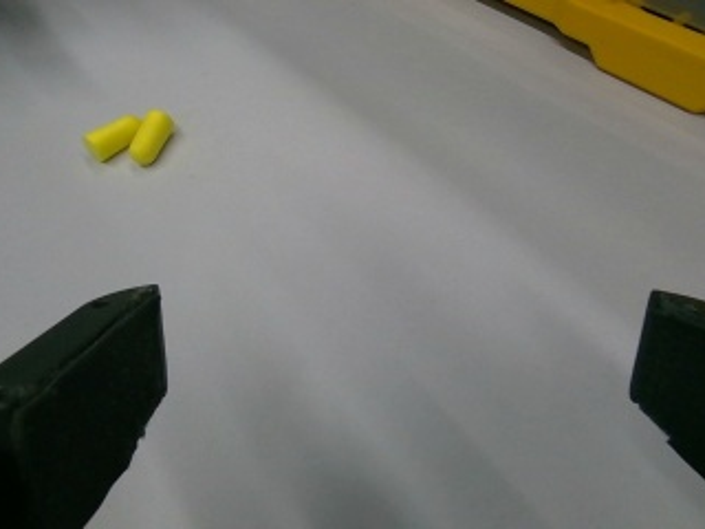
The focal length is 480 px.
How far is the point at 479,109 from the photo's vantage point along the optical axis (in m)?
0.219

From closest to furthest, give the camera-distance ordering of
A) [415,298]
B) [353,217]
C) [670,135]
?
[415,298], [353,217], [670,135]

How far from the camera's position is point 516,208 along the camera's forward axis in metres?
0.184

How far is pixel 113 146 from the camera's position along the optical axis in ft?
0.666

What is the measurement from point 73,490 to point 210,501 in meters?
0.075

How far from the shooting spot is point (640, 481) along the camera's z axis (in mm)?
127

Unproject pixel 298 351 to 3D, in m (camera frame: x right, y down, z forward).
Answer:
(-0.017, 0.028, 0.153)

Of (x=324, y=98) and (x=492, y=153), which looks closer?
(x=492, y=153)

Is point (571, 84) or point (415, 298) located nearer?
point (415, 298)

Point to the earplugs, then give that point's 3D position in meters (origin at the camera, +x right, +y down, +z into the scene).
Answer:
[133,137], at (-0.096, -0.055, 0.208)

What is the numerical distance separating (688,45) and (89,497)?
10.14 inches

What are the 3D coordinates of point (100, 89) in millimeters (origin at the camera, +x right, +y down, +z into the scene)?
(-128, -89, 240)

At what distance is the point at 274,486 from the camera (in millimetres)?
130

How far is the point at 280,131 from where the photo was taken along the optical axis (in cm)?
21.5

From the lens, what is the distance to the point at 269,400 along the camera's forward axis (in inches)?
5.66

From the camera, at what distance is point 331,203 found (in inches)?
7.42

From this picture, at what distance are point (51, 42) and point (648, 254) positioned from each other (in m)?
0.317
